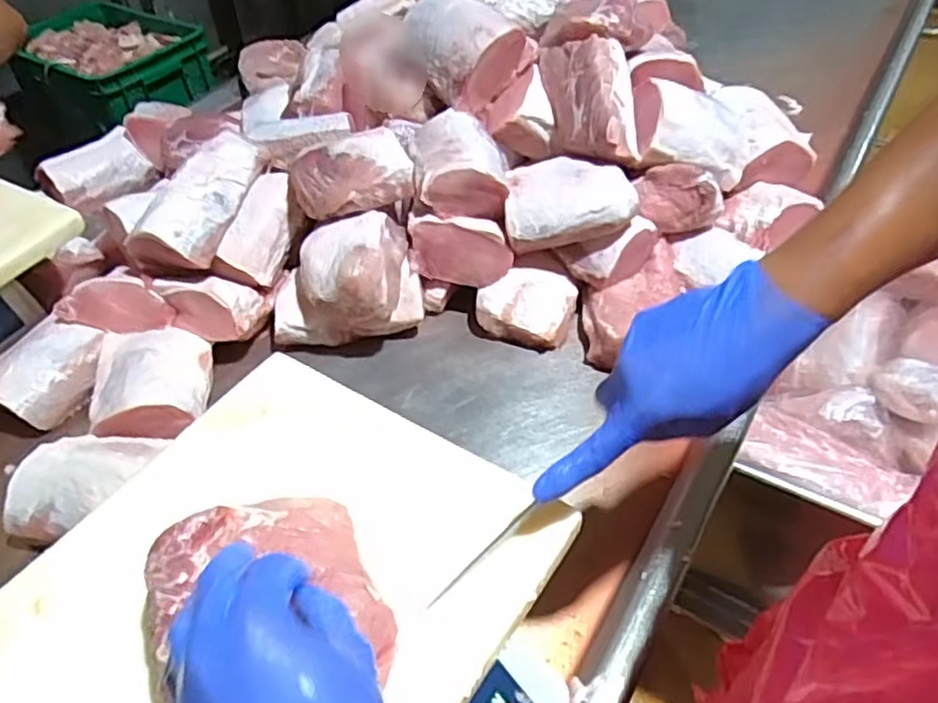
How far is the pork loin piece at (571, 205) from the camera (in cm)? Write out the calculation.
Endpoints: (504, 222), (637, 193)
Physical span ≈ 16.5 cm
Apparent span = √((637 − 504)² + (222 − 193)²) = 136 px
Focal length ≈ 690 px
Depth = focal length × physical span / apparent span = 690 × 16.5 / 136 = 83.7 cm
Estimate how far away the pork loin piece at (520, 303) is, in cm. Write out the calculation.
Endpoints: (475, 306), (576, 306)
Physical span ≈ 12.4 cm
Apparent span = 576 − 475 = 101 px
Depth = focal length × physical span / apparent span = 690 × 12.4 / 101 = 84.7 cm
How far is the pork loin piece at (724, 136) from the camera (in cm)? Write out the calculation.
Endpoints: (636, 131), (812, 147)
Physical span ≈ 22.9 cm
Apparent span = √((812 − 636)² + (147 − 131)²) = 177 px
Depth = focal length × physical span / apparent span = 690 × 22.9 / 177 = 89.3 cm
